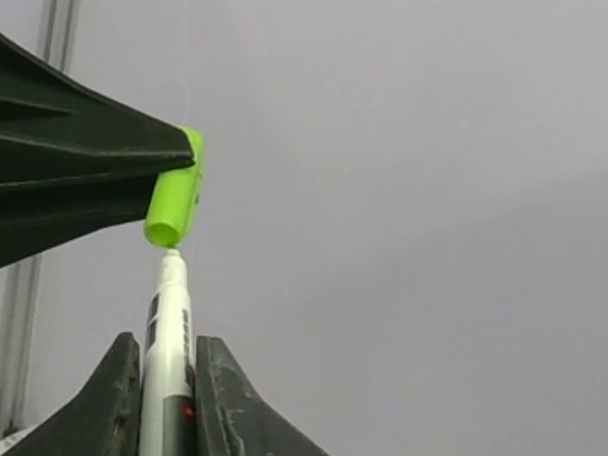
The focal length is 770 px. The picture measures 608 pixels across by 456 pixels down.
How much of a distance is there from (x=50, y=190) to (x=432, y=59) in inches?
23.68

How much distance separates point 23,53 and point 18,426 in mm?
891

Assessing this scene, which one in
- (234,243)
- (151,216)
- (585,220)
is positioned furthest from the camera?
(234,243)

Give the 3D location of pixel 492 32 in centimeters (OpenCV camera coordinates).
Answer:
(16.8, -17.8, 74.6)

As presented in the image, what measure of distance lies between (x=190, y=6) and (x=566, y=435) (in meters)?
0.579

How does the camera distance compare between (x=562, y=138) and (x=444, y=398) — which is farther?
(x=444, y=398)

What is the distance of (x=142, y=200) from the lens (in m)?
0.222

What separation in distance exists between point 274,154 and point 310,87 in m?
0.078

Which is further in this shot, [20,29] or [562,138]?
[20,29]

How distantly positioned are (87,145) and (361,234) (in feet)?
1.984

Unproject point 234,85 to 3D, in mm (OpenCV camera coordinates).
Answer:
(-78, -154, 834)

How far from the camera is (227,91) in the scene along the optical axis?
83.8 centimetres

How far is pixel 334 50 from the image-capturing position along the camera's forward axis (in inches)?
31.28

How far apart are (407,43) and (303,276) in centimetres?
25.6

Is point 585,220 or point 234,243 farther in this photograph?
point 234,243

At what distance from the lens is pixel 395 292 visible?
0.795m

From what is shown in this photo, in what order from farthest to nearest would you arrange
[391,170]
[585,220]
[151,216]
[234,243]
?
[234,243] → [391,170] → [585,220] → [151,216]

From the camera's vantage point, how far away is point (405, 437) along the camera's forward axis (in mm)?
804

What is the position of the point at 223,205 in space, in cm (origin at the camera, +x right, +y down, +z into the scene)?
(-9.2, -2.4, 85.0)

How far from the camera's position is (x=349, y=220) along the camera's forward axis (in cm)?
80.5

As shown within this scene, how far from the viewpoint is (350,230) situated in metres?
0.804

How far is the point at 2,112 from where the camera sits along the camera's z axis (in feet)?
0.685

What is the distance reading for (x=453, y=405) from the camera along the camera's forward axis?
78.5 centimetres
